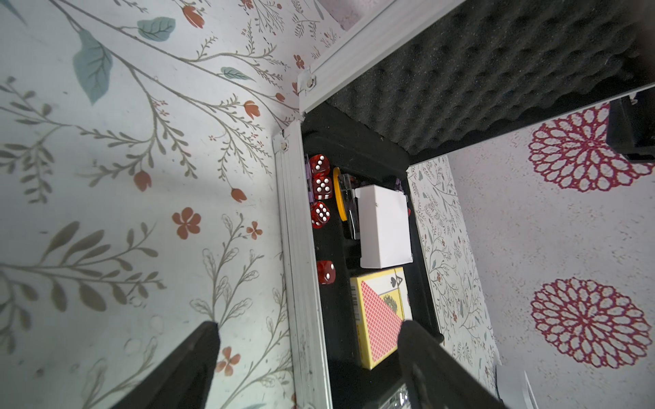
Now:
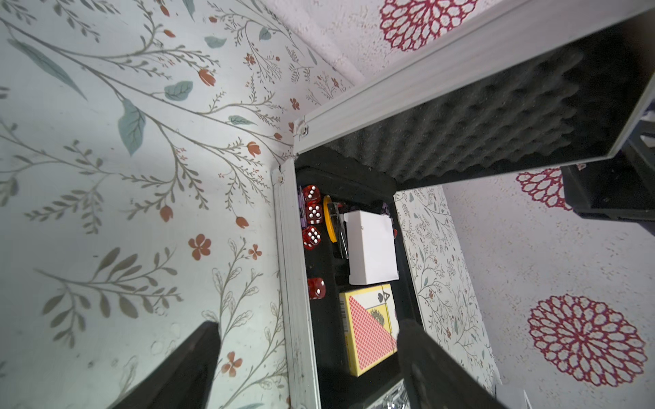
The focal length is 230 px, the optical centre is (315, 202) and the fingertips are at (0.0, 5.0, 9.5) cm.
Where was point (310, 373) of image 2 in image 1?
[320, 370]
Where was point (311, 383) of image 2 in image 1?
[321, 381]
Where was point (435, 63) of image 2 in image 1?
out of view
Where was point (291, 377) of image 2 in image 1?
[297, 373]
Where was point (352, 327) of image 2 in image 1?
[365, 315]
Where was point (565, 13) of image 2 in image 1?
out of view
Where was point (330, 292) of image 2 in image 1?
[340, 276]
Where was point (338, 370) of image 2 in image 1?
[349, 363]
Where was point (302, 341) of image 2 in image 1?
[310, 333]
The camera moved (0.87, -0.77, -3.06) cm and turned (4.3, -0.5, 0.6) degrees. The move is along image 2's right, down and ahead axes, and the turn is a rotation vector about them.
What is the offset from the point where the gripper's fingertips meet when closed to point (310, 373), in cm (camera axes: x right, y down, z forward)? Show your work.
Same point in image 1: (320, 370)
Lens distortion: small
Without the rotation = (320, 370) rotated by (-4.3, 0.5, -0.6) degrees = (324, 398)
Parallax in y = 398 - 373 = 25 px
Pixels from centre = 398 - 202 = 196 px
Depth = (focal length * move down - pixels from centre * move ahead) / parallax = (230 * (-0.77) - 196 * (-3.06)) / 25 = (-177.1 - (-599.76)) / 25 = 422.66 / 25 = 16.9 cm
Right of the camera: about -0.3 cm
Down from the camera: about 11.8 cm
From the fingertips = (right, down, depth) - fingertips = (-0.3, 11.8, 16.9) - (0.0, 5.0, 9.5) = (-0.3, 6.8, 7.4) cm
Between the fingers? no
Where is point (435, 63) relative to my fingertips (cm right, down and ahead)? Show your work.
Same point in image 1: out of view, so can't triangulate
Depth: about 13.3 cm
Right of the camera: about 7.0 cm
Down from the camera: about -7.6 cm
From the fingertips = (right, down, depth) - fingertips = (7.0, -7.6, 13.3) - (0.0, 5.0, 9.5) = (7.0, -12.6, 3.8) cm
Between the fingers? no
